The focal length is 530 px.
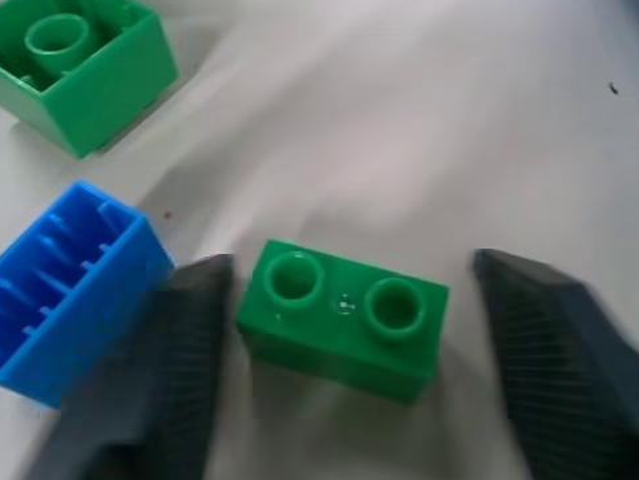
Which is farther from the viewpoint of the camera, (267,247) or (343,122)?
(343,122)

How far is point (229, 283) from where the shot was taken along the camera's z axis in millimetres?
104

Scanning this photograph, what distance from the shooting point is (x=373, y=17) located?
0.475 feet

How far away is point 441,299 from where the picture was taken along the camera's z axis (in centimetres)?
8.4

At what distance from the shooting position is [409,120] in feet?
0.417

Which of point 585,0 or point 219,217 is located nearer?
point 219,217

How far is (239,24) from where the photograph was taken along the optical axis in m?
0.145

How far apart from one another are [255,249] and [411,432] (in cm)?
4.7

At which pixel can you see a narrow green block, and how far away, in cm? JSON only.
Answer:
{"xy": [343, 319], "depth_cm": 8.5}

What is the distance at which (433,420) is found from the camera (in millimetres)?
94

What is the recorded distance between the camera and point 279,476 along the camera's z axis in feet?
0.297

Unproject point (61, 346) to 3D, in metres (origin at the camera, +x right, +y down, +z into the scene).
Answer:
(-0.040, 0.017, 0.083)

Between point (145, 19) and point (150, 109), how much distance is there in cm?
2.3

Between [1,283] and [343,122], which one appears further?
[343,122]

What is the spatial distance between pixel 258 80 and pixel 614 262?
9.3cm

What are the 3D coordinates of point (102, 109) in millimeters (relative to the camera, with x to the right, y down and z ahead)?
(-48, -29, 116)

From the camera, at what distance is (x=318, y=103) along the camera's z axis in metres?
0.131

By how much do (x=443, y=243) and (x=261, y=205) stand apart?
0.040 m
